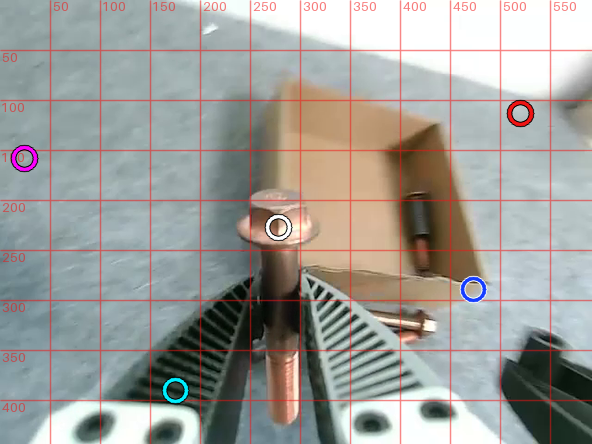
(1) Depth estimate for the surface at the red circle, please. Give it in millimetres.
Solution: 506 mm
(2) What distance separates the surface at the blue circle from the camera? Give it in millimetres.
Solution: 286 mm
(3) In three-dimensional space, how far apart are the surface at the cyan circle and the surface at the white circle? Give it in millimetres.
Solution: 42 mm
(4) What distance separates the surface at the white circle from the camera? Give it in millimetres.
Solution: 101 mm
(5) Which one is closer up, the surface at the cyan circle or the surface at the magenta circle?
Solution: The surface at the cyan circle
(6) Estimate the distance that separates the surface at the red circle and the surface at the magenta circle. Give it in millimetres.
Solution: 513 mm
